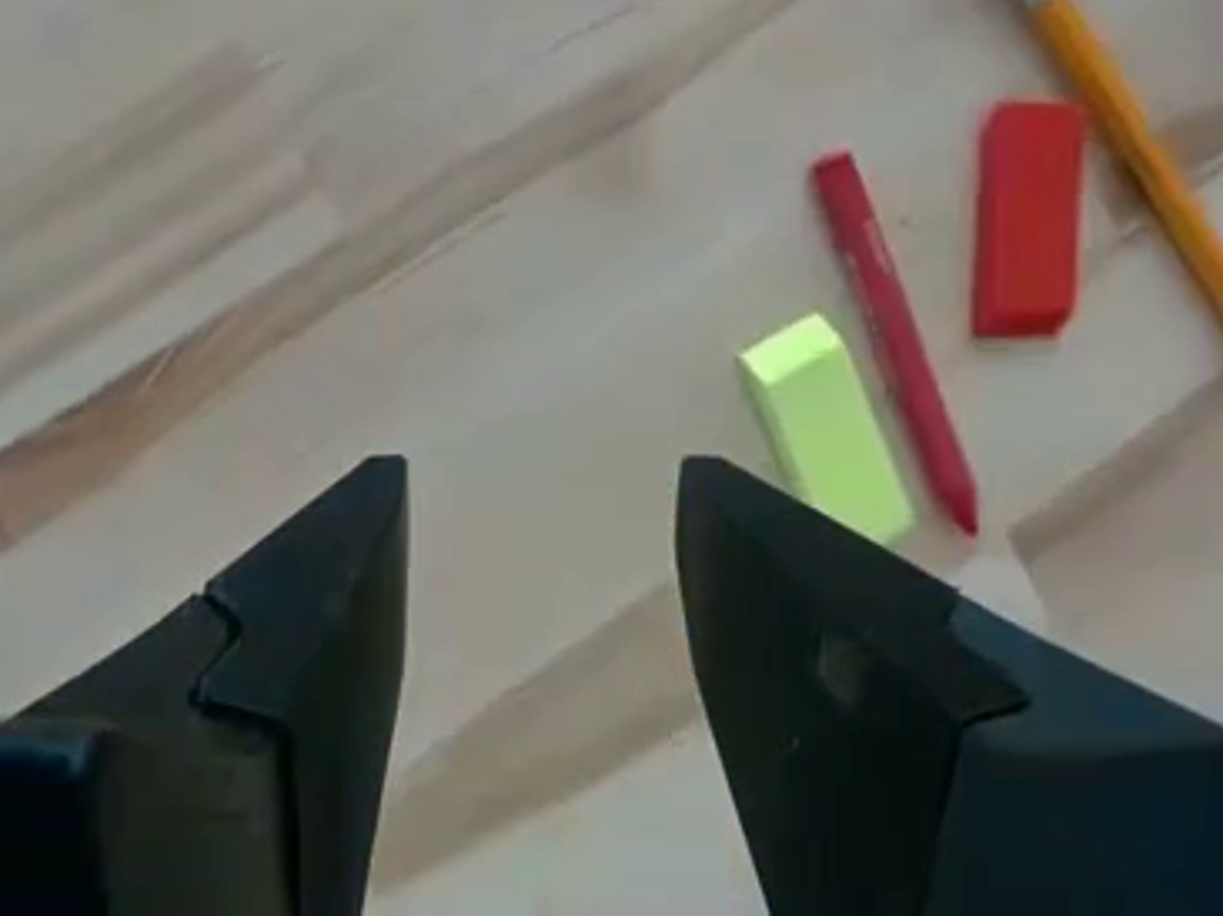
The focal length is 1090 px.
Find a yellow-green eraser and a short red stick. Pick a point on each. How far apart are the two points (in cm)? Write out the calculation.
Yellow-green eraser: at (827, 422), depth ≈ 22.3 cm
Short red stick: at (897, 342), depth ≈ 22.5 cm
Difference across the image ≈ 2.3 cm
Depth difference = 22.5 - 22.3 = 0.2 cm
Straight-line distance = sqrt(difference across the image^2 + depth difference^2) = sqrt(2.3^2 + 0.2^2) = 2.3 cm
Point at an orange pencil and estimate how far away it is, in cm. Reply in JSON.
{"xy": [1194, 215], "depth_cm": 23.6}
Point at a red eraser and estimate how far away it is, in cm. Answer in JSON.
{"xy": [1027, 215], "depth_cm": 22.8}
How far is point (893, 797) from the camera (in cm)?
6.6
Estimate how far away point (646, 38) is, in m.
0.213
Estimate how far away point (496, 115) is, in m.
0.208
